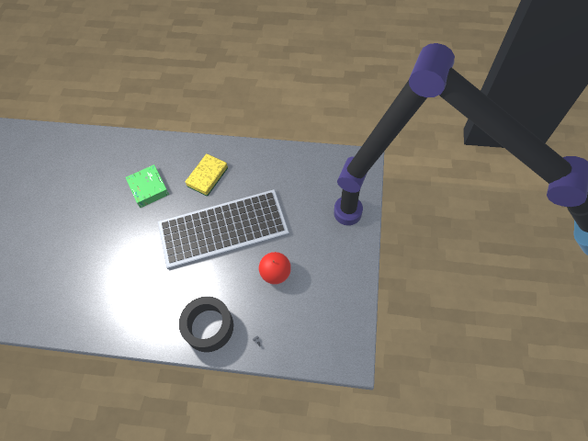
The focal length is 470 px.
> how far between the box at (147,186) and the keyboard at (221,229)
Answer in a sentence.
It's about 230 mm.
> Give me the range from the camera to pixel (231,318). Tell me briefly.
1027 mm, roughly.
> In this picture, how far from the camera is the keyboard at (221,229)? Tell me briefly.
1150 mm or so.
